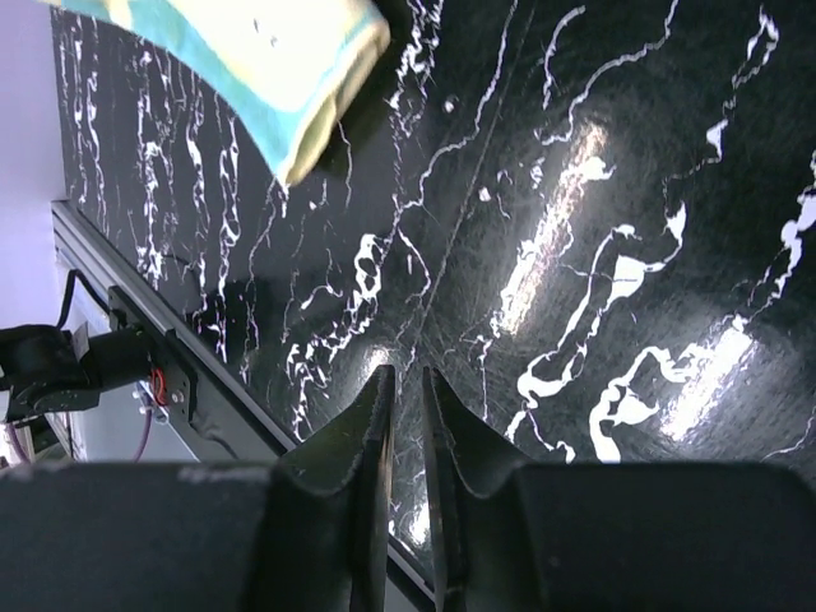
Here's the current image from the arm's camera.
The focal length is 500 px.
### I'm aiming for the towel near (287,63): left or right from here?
Hmm, left.

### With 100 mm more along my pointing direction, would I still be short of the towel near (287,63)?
Yes

